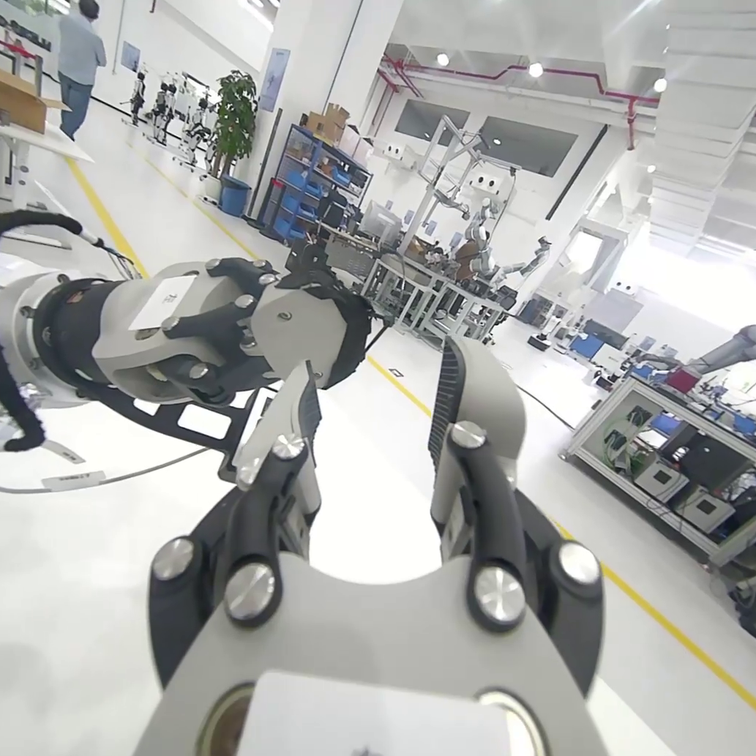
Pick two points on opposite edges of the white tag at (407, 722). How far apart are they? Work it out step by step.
Actual span: about 3.5 cm
Opposite edges: (246, 722), (507, 722)
Apparent span = 507 - 246 = 261 px
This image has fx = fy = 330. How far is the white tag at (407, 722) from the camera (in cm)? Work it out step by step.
Distance = focal length * actual span / apparent span = 330 * 3.5 / 261 = 4.4 cm
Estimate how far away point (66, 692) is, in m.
0.259
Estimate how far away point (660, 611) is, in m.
1.764
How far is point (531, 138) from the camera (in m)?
5.786
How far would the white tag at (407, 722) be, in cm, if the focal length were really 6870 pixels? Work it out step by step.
Distance = focal length * actual span / apparent span = 6870 * 3.5 / 261 = 92.1 cm
